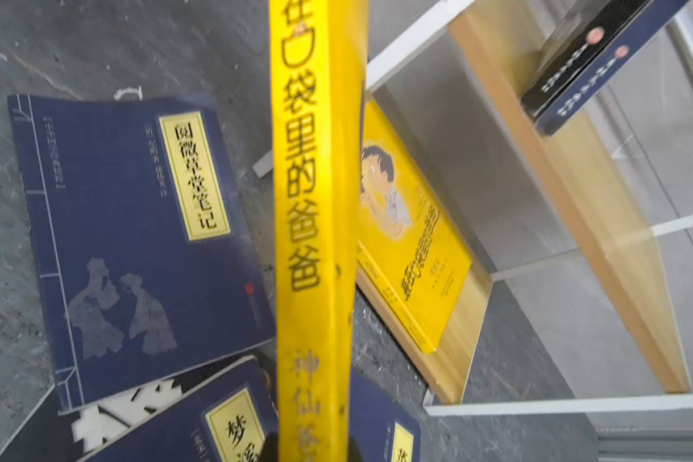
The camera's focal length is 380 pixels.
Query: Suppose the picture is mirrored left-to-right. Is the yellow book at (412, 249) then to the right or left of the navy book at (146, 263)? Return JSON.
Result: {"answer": "left"}
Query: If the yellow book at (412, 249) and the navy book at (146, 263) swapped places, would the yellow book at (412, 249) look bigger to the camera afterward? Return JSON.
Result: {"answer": "yes"}
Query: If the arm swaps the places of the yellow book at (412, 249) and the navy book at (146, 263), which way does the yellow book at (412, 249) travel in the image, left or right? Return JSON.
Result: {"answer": "left"}
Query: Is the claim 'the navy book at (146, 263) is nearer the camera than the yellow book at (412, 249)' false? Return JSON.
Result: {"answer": "no"}
